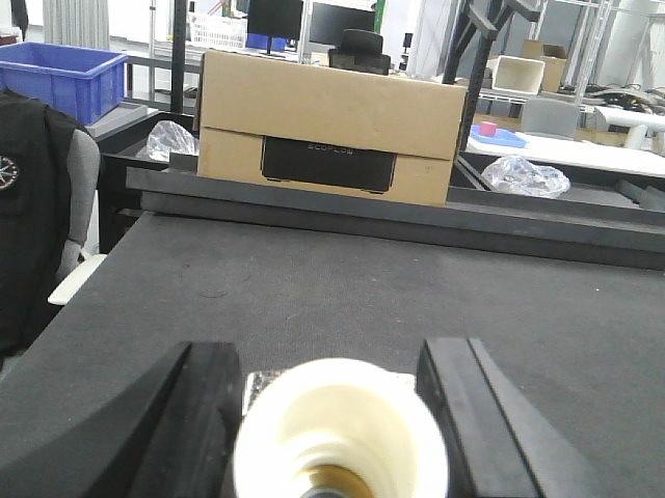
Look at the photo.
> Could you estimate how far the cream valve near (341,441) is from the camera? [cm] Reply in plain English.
Along the camera's viewing axis, the cream valve near (341,441) is 10 cm out.
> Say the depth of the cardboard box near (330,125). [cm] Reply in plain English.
Relative to the camera, the cardboard box near (330,125) sits at a depth of 90 cm.
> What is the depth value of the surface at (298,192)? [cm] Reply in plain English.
From the lens, the surface at (298,192) is about 91 cm away.
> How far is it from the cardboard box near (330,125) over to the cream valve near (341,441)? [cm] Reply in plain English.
The cream valve near (341,441) lies at a distance from the cardboard box near (330,125) of about 83 cm.
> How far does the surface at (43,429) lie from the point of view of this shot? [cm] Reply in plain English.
The surface at (43,429) has a depth from the camera of 46 cm.
